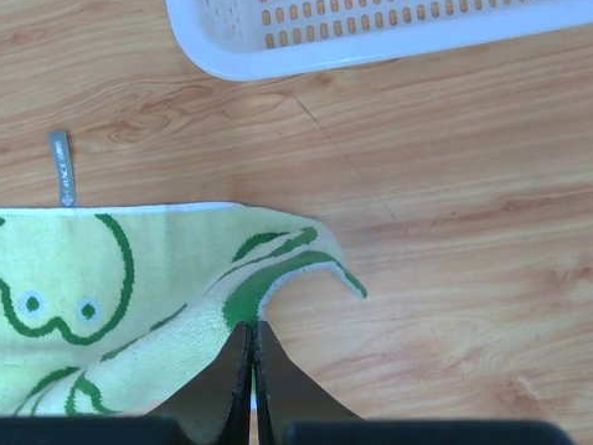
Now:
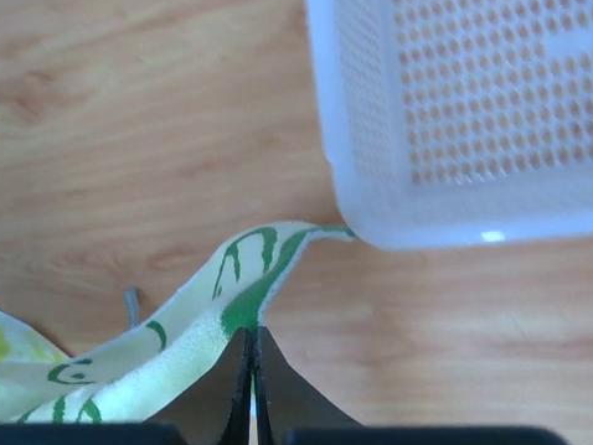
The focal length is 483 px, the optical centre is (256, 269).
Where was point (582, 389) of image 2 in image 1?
[455, 270]
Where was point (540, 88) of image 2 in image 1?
out of view
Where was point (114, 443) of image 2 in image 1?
on the gripper
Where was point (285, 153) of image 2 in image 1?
[116, 18]
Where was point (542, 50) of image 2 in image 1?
out of view
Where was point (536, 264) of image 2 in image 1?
[402, 136]
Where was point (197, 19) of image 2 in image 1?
out of view
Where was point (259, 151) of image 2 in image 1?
[83, 18]
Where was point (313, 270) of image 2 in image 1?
[157, 161]
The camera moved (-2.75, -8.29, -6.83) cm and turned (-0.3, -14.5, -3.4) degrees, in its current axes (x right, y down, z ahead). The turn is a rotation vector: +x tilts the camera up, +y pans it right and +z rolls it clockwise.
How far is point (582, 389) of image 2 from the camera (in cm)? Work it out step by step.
In image 1: (455, 270)
Lens distortion: small
Corrected for the turn = (455, 270) rotated by (0.3, 14.5, 3.4) degrees = (618, 285)
Parallax in y = 285 − 389 = -104 px
Pixels from centre = 285 − 269 = 16 px
Depth = (focal length × move down − pixels from centre × move ahead) ÷ parallax = (483 × (-8.29) − 16 × (-6.83)) ÷ (-104) = (-4004.07 − (-109.28)) ÷ (-104) = -3894.79 ÷ (-104) = 37.4 cm
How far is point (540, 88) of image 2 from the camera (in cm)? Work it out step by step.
In image 1: out of view, so can't triangulate
Depth ≈ 35.4 cm
